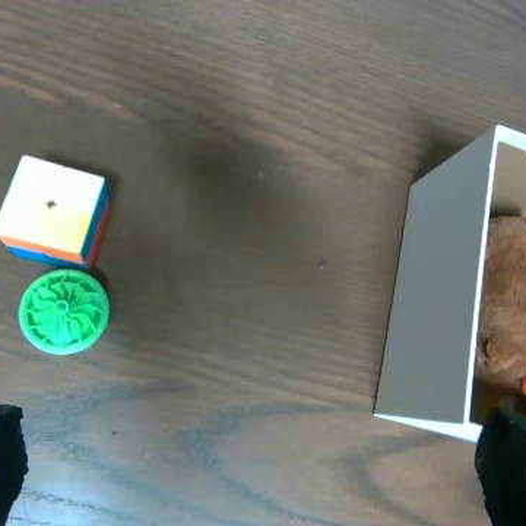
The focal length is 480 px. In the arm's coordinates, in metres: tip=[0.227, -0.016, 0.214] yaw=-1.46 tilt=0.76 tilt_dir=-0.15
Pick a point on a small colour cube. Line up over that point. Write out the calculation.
Small colour cube: at (51, 221)
Going straight down, the gripper lands at: (161, 406)
Error right in the image ≈ -0.070 m
Error up in the image ≈ 0.101 m
Image right, in the arm's axes = (cos(yaw), sin(yaw)) = (cos(-1.46), sin(-1.46)) = (0.111, -0.994)
Image up, in the arm's axes = (-sin(yaw), cos(yaw)) = (0.994, 0.111)
Move = error right × image right + error up × image up = -0.070 × (0.111, -0.994) + 0.101 × (0.994, 0.111) = (0.093, 0.081) m
New position = tip + move = (0.227, -0.016) + (0.093, 0.081) = (0.320, 0.065) m
Length of the move = √(0.093² + 0.081²) = 0.123 m
Lined up before moving (within 0.02 m)? 0.123 ≥ 0.02, so no
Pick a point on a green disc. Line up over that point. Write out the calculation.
Green disc: at (63, 311)
Going straight down, the gripper lands at: (161, 406)
Error right in the image ≈ -0.061 m
Error up in the image ≈ 0.054 m
Image right, in the arm's axes = (cos(yaw), sin(yaw)) = (cos(-1.46), sin(-1.46)) = (0.111, -0.994)
Image up, in the arm's axes = (-sin(yaw), cos(yaw)) = (0.994, 0.111)
Move = error right × image right + error up × image up = -0.061 × (0.111, -0.994) + 0.054 × (0.994, 0.111) = (0.047, 0.067) m
New position = tip + move = (0.227, -0.016) + (0.047, 0.067) = (0.274, 0.051) m
Length of the move = √(0.047² + 0.067²) = 0.082 m
Lined up before moving (within 0.02 m)? 0.082 ≥ 0.02, so no
